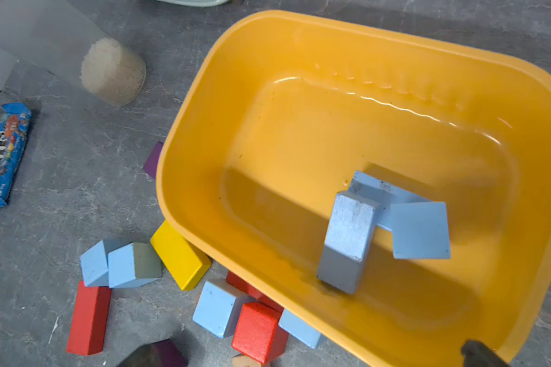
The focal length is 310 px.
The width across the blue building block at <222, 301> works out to 0.034 meters.
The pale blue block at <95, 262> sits 0.282 meters from the camera.
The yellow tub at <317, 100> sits 0.266 meters from the camera.
